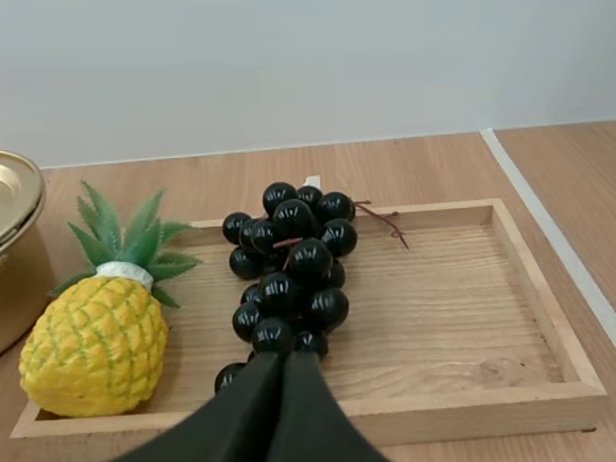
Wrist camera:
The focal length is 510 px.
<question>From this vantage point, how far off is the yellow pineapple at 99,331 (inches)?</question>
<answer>8.8 inches</answer>
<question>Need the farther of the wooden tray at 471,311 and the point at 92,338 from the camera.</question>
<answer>the wooden tray at 471,311</answer>
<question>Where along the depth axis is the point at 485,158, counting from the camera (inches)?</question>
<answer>16.9 inches</answer>
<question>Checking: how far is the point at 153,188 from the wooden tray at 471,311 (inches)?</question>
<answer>11.6 inches</answer>
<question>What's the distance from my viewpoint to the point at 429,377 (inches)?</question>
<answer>9.7 inches</answer>
